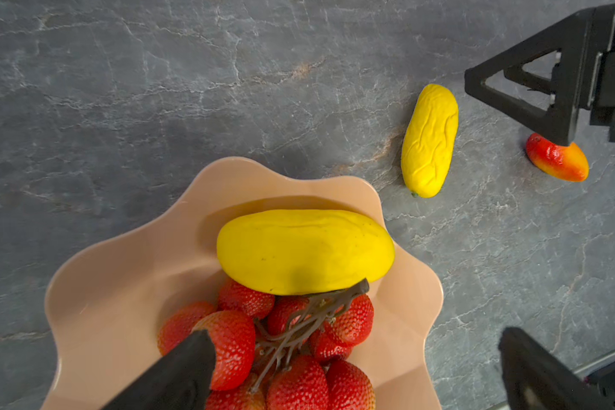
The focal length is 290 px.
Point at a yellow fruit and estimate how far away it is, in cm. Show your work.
Position in the image: (286, 252)
Opposite edges: (217, 253), (394, 251)
Size in pixels = sqrt((394 - 217)^2 + (253 - 251)^2) = 177 px
True size: about 12.0 cm
Distance = focal length * true size / size in pixels = 290 * 12.0 / 177 = 19.7 cm
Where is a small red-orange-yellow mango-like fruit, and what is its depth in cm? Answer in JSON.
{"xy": [563, 161], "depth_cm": 35.1}
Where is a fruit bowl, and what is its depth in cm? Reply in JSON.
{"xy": [124, 284], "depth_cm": 17.6}
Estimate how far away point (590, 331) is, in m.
0.38
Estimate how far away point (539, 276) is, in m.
0.36
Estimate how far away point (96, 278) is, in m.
0.16
